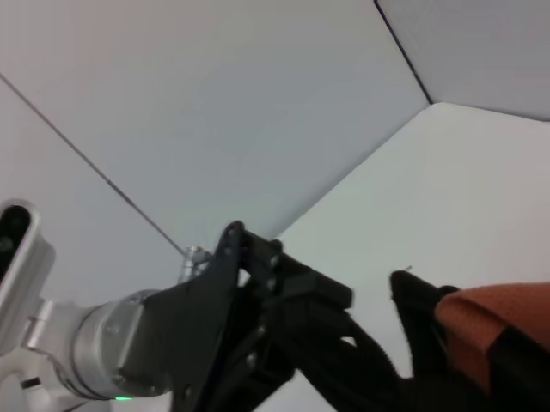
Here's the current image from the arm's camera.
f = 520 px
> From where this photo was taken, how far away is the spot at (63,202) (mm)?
Approximately 628 mm.
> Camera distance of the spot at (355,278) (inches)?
Approximately 22.2 in.
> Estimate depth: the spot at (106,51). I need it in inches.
Approximately 23.1 in.
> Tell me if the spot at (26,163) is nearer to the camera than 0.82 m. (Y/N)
Y.
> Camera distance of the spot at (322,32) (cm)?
Approximately 66.3 cm.
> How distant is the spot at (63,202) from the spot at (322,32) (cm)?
Approximately 38.2 cm.
